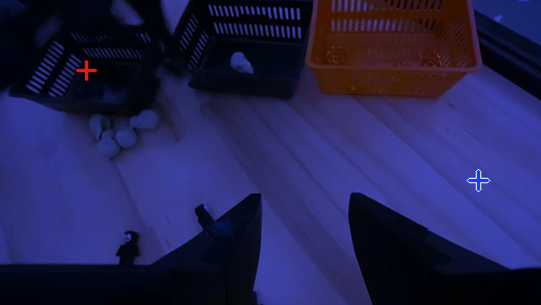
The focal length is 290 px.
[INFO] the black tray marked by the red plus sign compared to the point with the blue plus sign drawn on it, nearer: point with the blue plus sign drawn on it
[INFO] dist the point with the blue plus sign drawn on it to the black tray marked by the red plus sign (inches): 19
